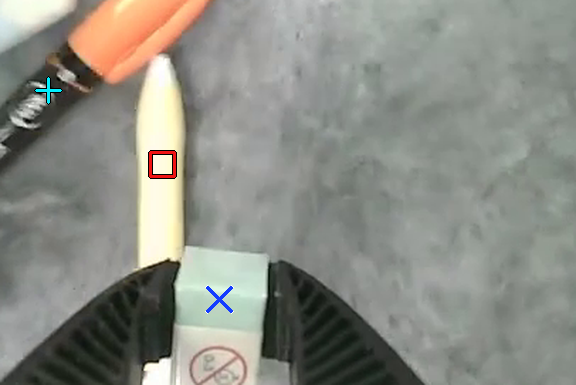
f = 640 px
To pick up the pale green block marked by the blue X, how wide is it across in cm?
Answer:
The width across the pale green block marked by the blue X works out to 1.7 centimetres.
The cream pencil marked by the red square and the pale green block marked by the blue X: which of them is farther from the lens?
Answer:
Of the two, the cream pencil marked by the red square and the pale green block marked by the blue X, the farther is the cream pencil.
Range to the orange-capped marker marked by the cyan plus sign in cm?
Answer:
The orange-capped marker marked by the cyan plus sign lies at roughly 14.3 centimetres from the camera.
